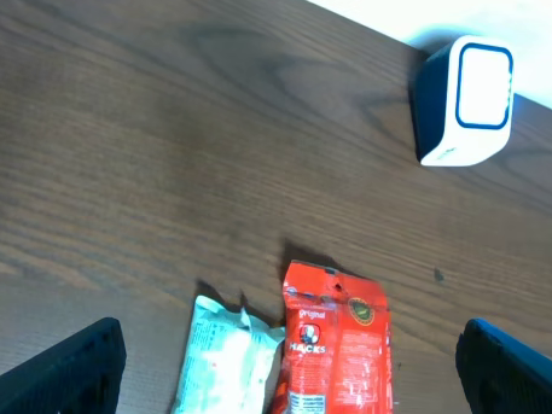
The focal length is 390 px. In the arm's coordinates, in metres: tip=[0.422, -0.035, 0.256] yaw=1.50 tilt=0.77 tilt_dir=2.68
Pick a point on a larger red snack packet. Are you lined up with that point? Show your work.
Larger red snack packet: pixel (335, 384)
Going straight down, the gripper lands at: (177, 310)
Error right in the picture ≈ 0.132 m
Error up in the picture ≈ -0.060 m
Picture right, in the arm's axes = (cos(yaw), sin(yaw)) = (cos(1.50), sin(1.50)) = (0.071, 0.997)
Picture up, in the arm's axes = (-sin(yaw), cos(yaw)) = (-0.997, 0.071)
Move = error right · picture right + error up · picture up = 0.132 · (0.071, 0.997) + (-0.060) · (-0.997, 0.071) = (0.069, 0.127) m
Goal = tip + move = (0.422, -0.035) + (0.069, 0.127) = (0.491, 0.092) m
Length of the move = √(0.069² + 0.127²) = 0.145 m
Lined up (within 0.02 m)? 0.145 ≥ 0.02, so no
